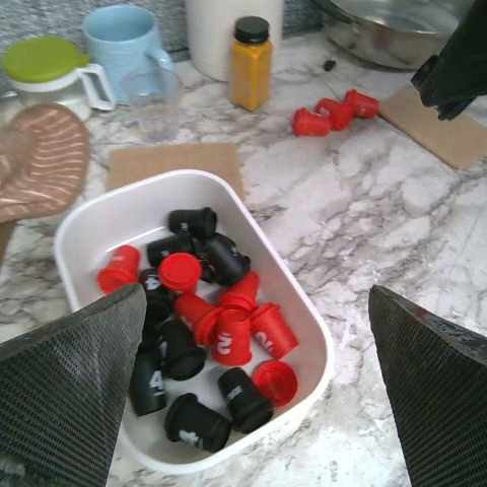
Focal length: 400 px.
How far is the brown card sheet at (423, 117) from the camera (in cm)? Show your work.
True size ≈ 15.0 cm
Opposite edges: (390, 97), (484, 155)
Size in the image = √((484 − 390)² + (155 − 97)²) = 110 px
Distance = focal length × true size ÷ size in the image = 400 × 15.0 ÷ 110 = 54.5 cm
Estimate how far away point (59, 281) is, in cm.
38.0
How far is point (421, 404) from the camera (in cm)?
10.1
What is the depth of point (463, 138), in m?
0.52
